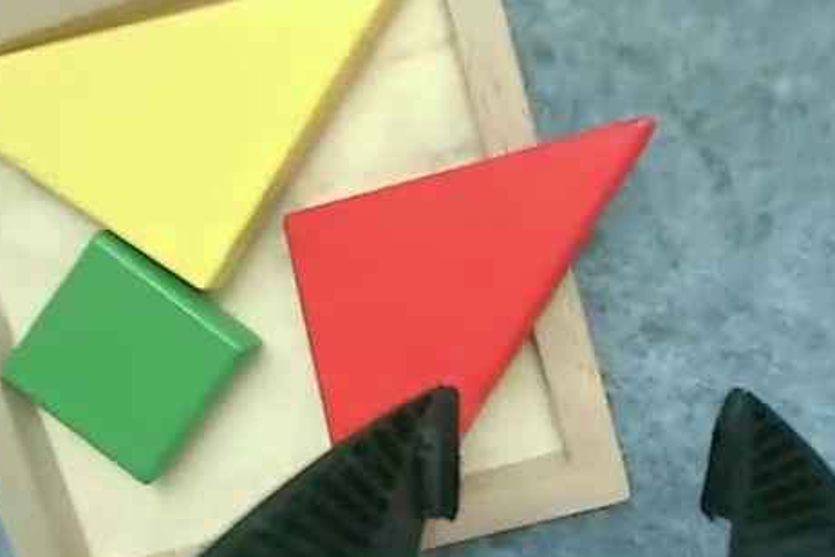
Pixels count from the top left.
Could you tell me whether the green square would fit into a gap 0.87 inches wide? No
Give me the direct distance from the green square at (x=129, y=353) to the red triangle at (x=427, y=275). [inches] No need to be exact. 2 inches
